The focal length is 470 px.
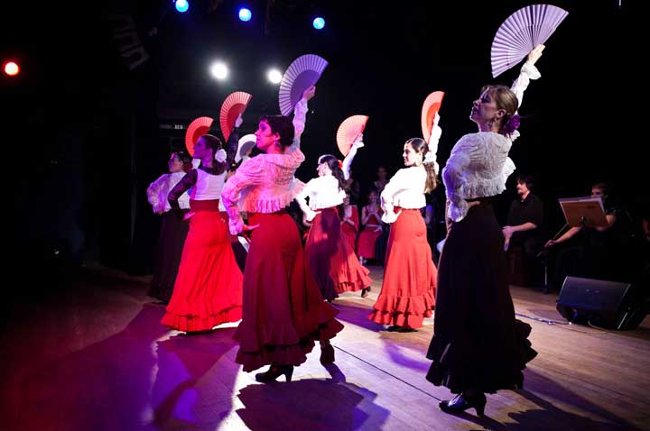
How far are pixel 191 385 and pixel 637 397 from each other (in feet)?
8.87

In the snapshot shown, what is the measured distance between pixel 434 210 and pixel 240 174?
21.8 feet

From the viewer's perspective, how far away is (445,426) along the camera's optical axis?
234 cm

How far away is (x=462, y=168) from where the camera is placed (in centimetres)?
231

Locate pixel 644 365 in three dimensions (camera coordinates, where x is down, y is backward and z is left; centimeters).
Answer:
(108, -336, -230)

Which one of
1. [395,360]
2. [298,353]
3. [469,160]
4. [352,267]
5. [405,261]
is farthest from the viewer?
[352,267]

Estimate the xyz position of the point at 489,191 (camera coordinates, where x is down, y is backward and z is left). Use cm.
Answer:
(-12, -239, -85)

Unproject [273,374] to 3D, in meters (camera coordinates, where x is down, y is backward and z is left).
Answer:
(1.02, -2.98, 0.33)

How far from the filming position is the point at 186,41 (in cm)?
841

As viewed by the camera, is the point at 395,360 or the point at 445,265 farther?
the point at 395,360

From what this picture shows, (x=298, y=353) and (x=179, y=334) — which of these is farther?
(x=179, y=334)

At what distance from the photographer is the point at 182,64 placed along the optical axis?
858cm

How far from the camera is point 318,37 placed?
28.5ft

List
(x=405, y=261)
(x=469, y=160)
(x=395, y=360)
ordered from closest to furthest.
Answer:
(x=469, y=160) → (x=395, y=360) → (x=405, y=261)

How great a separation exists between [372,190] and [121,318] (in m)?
5.68

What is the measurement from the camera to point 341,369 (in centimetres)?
325

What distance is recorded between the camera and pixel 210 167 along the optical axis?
420 cm

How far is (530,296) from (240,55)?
6.52 meters

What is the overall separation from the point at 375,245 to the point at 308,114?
3.10 meters

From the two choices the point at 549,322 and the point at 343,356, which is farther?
the point at 549,322

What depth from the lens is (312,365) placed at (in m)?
3.37

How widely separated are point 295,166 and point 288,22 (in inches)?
250

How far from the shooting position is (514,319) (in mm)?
2406
